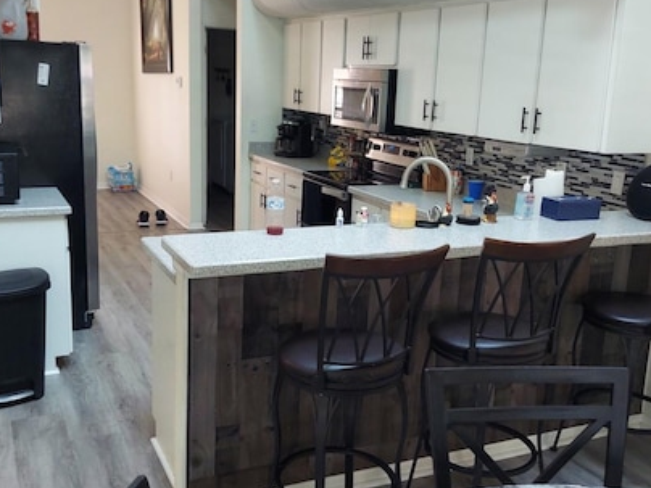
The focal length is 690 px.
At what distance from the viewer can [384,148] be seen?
4789mm

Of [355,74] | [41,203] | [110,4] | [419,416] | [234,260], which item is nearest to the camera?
[234,260]

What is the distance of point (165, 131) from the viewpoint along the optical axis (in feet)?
24.5

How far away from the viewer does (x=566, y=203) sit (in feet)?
9.88

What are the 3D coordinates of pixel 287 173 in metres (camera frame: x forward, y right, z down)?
(5.19, -0.28, -0.53)

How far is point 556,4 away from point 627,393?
2138mm

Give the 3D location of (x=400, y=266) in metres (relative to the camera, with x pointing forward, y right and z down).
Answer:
(2.06, 0.22, 0.07)

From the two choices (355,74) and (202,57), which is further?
(202,57)

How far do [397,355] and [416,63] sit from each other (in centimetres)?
240

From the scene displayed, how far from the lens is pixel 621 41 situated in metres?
2.91

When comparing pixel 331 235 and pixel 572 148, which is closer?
pixel 331 235

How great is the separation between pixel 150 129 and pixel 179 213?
1485mm

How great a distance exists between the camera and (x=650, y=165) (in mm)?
3151

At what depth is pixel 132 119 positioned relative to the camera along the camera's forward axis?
886 centimetres

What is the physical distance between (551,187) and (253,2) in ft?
11.3

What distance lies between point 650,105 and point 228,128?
4861 mm

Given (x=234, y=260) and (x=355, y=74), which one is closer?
(x=234, y=260)

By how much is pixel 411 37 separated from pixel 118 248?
10.7ft

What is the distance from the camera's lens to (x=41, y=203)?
11.4ft

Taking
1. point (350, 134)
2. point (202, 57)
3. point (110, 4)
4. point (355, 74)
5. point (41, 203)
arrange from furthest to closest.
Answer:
point (110, 4), point (202, 57), point (350, 134), point (355, 74), point (41, 203)

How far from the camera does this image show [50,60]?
3.90 metres

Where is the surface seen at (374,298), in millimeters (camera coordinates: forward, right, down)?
(2598, 183, 204)

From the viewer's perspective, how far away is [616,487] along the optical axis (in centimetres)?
161
